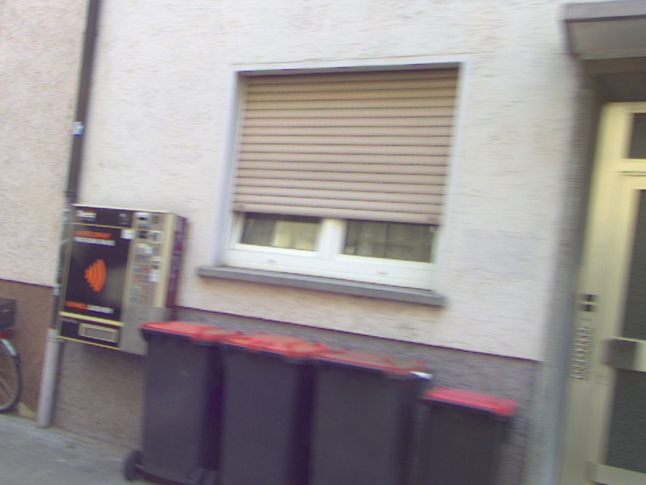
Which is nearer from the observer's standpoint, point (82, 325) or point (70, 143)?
point (82, 325)

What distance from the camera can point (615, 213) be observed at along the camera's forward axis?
4.47 m

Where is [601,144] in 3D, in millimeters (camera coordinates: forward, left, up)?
(4424, -1578, 530)

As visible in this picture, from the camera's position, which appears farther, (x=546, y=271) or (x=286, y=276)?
(x=286, y=276)

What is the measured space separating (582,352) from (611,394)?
0.28 meters

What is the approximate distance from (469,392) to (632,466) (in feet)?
3.12

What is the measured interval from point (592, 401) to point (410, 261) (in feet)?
4.59

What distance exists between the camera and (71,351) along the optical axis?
215 inches

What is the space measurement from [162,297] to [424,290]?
5.93 ft

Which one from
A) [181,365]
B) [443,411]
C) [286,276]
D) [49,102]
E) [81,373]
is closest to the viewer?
[443,411]

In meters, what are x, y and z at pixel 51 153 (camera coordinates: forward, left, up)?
(5.74, 2.32, 0.74)

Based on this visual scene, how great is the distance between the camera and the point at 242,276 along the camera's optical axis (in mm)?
4983

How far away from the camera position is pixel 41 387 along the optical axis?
18.1 feet

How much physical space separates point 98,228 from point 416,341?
8.06 ft

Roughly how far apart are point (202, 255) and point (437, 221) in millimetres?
1673

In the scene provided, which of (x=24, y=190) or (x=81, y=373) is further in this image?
(x=24, y=190)

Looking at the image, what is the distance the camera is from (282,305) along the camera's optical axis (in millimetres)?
4845

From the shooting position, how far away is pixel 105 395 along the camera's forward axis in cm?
530

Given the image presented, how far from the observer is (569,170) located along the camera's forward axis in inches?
169

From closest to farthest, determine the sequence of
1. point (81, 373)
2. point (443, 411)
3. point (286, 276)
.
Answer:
point (443, 411) → point (286, 276) → point (81, 373)

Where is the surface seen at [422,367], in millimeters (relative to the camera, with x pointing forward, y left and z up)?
(4263, -578, -722)

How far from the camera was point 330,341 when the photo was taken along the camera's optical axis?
15.4ft

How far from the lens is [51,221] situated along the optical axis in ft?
18.6
